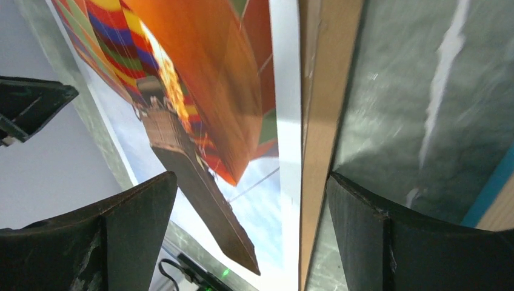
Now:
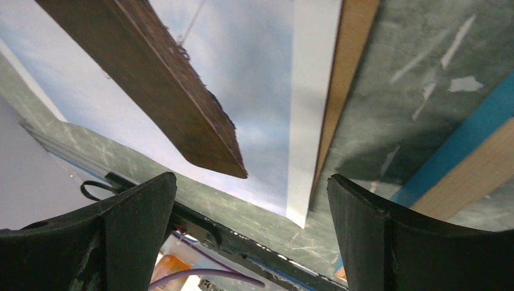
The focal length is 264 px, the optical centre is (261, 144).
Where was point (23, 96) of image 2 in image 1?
hidden
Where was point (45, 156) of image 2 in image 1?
hidden
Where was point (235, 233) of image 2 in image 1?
out of view
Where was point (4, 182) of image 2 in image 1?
hidden
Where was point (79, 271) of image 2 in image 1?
on the gripper
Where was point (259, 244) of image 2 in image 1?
out of view
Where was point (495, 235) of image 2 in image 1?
on the gripper
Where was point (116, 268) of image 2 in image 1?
on the gripper
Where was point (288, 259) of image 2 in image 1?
out of view
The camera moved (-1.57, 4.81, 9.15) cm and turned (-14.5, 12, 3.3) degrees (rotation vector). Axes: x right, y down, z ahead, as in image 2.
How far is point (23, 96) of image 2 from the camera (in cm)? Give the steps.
Same point in image 1: hidden, so can't triangulate
Depth ~ 33.5 cm
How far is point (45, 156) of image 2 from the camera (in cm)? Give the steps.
Same point in image 1: hidden, so can't triangulate
Depth ~ 50.4 cm
